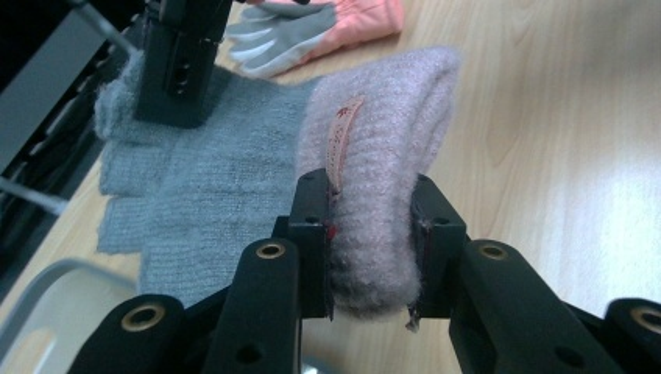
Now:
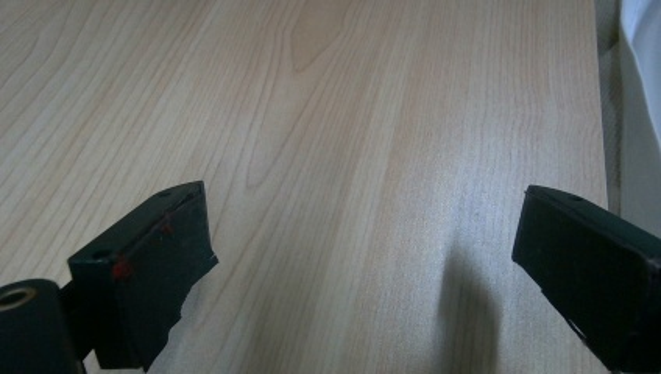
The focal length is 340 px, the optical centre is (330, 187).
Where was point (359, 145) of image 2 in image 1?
[544, 207]
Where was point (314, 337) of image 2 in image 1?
hidden
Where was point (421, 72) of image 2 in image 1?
[579, 157]
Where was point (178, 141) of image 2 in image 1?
hidden
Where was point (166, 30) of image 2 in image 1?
hidden
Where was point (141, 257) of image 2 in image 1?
on the gripper
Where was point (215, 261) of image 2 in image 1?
hidden
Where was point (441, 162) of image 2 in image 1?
[601, 215]
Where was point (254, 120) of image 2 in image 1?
[476, 195]
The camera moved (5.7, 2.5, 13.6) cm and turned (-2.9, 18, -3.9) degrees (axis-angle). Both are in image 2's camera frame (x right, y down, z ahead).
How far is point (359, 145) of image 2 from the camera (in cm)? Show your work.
In image 1: (544, 207)
Lens distortion: small
Without the rotation = (544, 207) rotated by (2.9, -18, 3.9) degrees = (415, 197)
Shift in x = 415 − 359 = 56 px
Pixels from centre = 415 − 330 = 85 px
Depth = (focal length × move right − pixels from centre × move ahead) / shift = (340 × 5.7 − 85 × 13.6) / 56 = (1938 − 1156) / 56 = 782 / 56 = 14.0 cm
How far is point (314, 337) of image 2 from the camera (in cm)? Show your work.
In image 1: hidden, so can't triangulate
Depth by eye ≈ 10.5 cm
